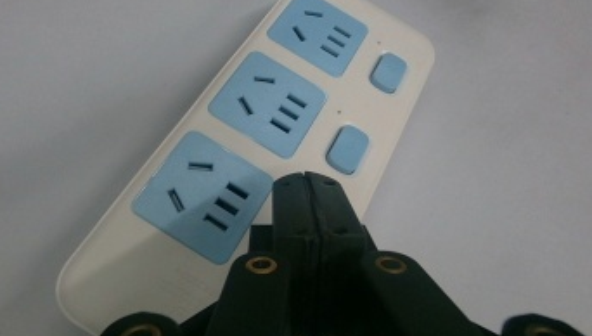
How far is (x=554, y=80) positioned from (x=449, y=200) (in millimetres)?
113

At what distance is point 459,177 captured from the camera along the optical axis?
0.186 m

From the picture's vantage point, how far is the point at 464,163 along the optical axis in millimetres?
190

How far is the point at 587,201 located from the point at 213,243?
193 millimetres

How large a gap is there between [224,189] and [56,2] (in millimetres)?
127

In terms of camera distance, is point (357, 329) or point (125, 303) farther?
point (125, 303)

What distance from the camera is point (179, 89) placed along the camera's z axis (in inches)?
6.45

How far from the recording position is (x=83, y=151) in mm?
143

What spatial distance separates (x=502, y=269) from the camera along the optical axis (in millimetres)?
173

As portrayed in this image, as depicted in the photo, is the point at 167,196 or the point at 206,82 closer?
the point at 167,196

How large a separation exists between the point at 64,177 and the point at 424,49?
0.519ft

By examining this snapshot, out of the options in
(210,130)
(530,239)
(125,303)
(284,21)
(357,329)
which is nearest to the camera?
(357,329)

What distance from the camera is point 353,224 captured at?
8.1 cm

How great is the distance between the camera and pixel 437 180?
7.16 inches

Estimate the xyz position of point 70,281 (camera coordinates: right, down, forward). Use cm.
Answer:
(-6.3, 3.1, 9.8)

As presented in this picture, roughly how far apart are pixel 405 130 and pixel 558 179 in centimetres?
8.4

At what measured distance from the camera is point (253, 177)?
0.125 m

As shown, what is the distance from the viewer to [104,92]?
15.4 cm

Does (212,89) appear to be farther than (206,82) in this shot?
No

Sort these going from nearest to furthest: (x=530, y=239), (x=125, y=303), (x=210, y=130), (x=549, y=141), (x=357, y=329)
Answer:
(x=357, y=329) → (x=125, y=303) → (x=210, y=130) → (x=530, y=239) → (x=549, y=141)

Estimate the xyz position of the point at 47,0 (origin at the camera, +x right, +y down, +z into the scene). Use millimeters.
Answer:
(-113, -76, 164)

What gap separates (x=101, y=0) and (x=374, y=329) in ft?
0.602

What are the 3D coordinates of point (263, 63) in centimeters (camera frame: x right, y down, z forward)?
(-1.2, -4.0, 14.3)
